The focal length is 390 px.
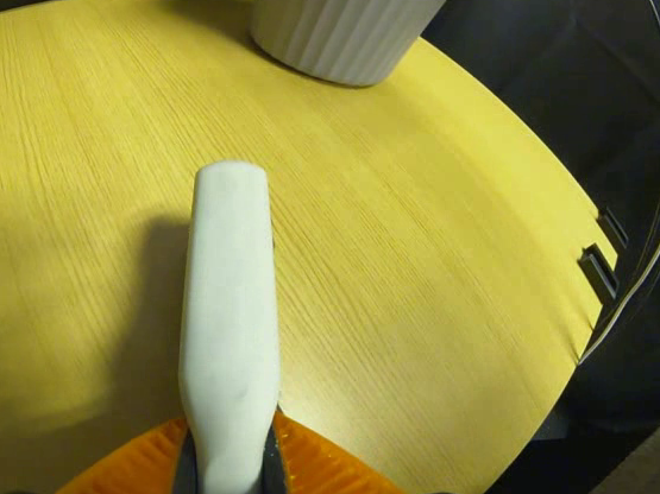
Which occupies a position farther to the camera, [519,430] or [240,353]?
[519,430]

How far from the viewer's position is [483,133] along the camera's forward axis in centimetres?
44.5

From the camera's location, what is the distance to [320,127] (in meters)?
0.307

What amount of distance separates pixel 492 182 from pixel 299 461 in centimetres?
37.5

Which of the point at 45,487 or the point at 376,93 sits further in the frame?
the point at 376,93

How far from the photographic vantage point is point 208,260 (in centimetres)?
12.9

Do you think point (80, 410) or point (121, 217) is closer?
point (80, 410)

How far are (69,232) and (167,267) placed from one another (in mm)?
61

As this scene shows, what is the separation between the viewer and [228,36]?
13.26 inches

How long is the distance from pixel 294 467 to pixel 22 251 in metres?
0.181

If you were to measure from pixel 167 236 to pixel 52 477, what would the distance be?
162mm

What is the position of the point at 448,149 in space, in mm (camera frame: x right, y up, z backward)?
(131, 114, -380)

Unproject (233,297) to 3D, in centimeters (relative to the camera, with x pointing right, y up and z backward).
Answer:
(-3.2, -2.0, -12.4)

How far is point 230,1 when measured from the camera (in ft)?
1.280

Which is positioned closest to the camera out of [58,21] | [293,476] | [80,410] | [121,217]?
[293,476]

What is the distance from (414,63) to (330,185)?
341 mm

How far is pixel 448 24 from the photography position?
53.2 centimetres

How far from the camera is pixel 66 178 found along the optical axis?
185 millimetres

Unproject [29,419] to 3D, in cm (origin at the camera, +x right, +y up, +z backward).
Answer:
(-13.4, -9.7, -12.0)

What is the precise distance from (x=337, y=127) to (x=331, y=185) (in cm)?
7.9

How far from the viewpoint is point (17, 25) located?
0.751 ft

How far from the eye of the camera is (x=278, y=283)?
0.215 metres

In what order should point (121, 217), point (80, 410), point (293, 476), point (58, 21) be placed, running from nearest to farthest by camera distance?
1. point (293, 476)
2. point (80, 410)
3. point (121, 217)
4. point (58, 21)
